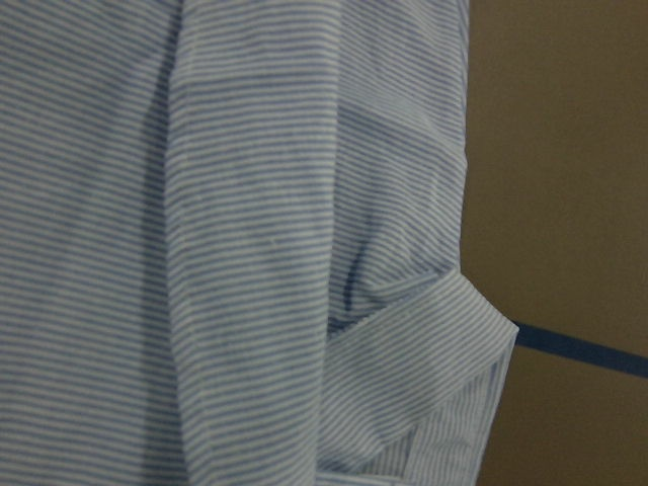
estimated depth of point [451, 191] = 19.2 cm
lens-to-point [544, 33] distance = 21.5 cm
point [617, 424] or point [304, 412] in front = Point [304, 412]
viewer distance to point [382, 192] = 18.1 cm
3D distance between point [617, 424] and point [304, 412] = 17.1 cm
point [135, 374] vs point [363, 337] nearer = Point [135, 374]
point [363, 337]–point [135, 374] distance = 7.8 cm
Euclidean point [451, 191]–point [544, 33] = 9.3 cm
